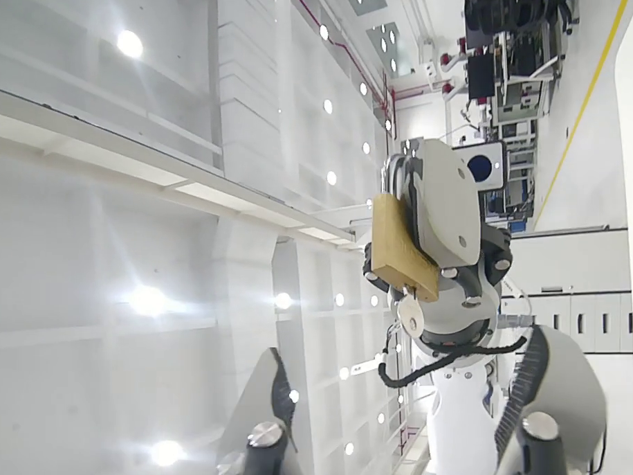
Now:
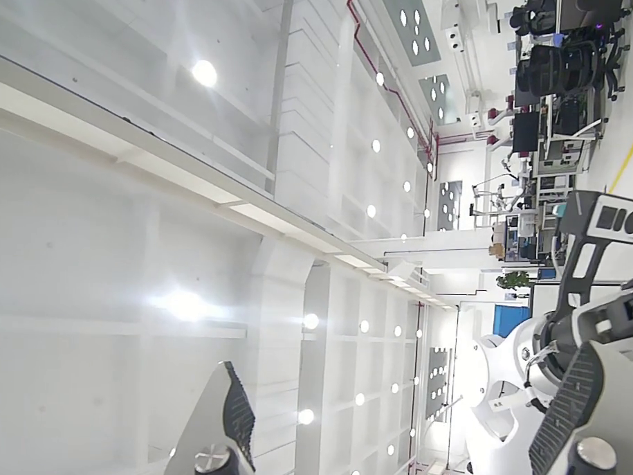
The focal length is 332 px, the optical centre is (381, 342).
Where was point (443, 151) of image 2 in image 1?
[400, 106]
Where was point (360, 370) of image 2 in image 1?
[341, 344]
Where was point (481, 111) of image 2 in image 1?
[436, 60]
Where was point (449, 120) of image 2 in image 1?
[403, 72]
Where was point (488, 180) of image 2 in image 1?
[448, 133]
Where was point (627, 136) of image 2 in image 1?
[588, 72]
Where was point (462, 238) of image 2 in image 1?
hidden
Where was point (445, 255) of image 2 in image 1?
hidden
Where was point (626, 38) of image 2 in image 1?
out of view
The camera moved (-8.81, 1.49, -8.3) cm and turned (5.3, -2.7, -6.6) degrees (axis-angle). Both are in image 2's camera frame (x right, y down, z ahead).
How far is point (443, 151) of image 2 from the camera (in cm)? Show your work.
In image 1: (400, 106)
Lens distortion: small
Corrected for the turn = (400, 106) rotated by (-5.3, 2.7, 6.6) degrees = (438, 153)
Disparity in x = 438 - 443 = -5 px, too small to triangulate
Estimated depth: about 675.2 cm
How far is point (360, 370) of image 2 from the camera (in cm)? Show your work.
In image 1: (341, 344)
Lens distortion: small
Corrected for the turn = (341, 344) rotated by (-5.3, 2.7, 6.6) degrees = (355, 371)
Disparity in x = 355 - 360 = -5 px, too small to triangulate
Estimated depth: about 569.5 cm
